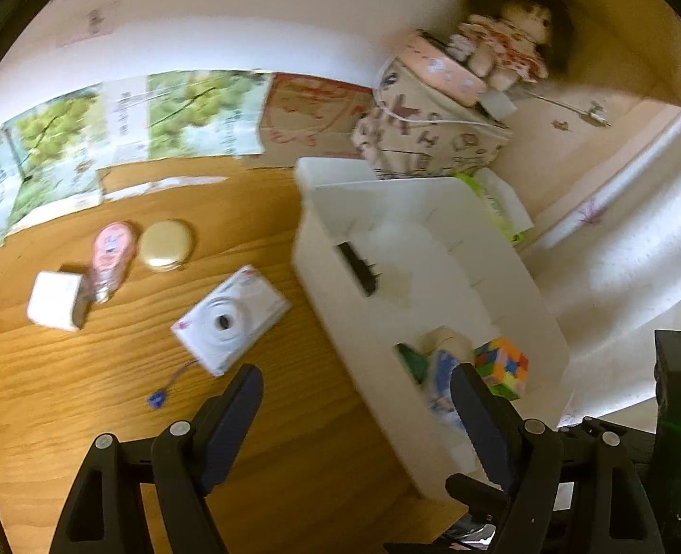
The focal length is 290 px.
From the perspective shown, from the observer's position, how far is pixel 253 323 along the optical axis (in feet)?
0.746

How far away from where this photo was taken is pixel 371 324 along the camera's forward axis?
196 millimetres

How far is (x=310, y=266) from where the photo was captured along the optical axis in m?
0.253

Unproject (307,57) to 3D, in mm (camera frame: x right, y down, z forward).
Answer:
(-45, -278, 293)

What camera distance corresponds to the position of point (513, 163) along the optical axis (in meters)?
0.390

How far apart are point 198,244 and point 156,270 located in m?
0.051

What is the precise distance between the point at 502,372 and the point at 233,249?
0.985 feet

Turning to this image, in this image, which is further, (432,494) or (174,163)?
(174,163)

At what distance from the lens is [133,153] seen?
11.01 inches

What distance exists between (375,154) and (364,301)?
29.4 centimetres

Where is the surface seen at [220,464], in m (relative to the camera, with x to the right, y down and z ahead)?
(-0.036, 0.054, 0.068)

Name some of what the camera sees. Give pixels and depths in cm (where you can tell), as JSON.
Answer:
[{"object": "small white box", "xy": [56, 301]}, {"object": "beige round case", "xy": [165, 251], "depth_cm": 23.3}, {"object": "patterned box", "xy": [425, 136], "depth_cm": 32.7}, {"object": "pink tape dispenser", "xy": [111, 253], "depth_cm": 20.6}]

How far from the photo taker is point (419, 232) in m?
0.390

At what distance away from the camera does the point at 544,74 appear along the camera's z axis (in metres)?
0.258

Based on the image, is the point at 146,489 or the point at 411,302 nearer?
the point at 146,489

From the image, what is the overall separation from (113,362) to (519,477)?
10.61 inches

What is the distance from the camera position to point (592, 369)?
13.86 inches

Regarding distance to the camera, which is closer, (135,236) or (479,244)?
(135,236)
